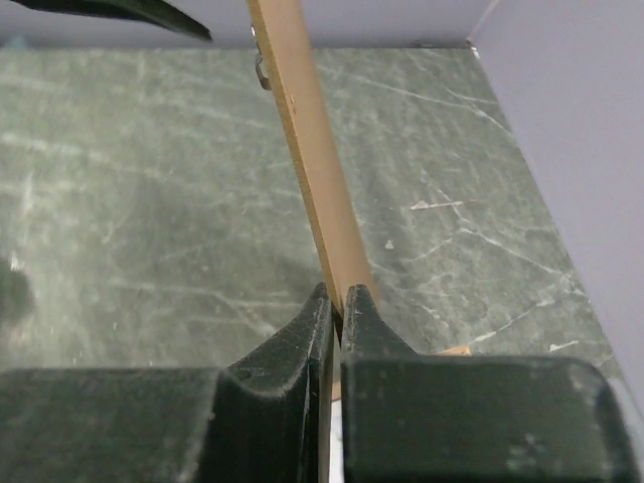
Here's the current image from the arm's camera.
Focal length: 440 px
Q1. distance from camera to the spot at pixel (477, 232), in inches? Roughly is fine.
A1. 23in

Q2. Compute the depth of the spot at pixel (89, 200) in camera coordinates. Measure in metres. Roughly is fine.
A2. 0.50m

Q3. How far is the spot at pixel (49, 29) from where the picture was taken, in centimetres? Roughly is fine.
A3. 56cm

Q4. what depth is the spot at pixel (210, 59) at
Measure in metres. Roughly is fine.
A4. 0.60m

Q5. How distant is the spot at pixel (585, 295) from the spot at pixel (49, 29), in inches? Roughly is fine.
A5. 31in

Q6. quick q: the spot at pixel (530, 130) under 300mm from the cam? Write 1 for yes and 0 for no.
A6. 0

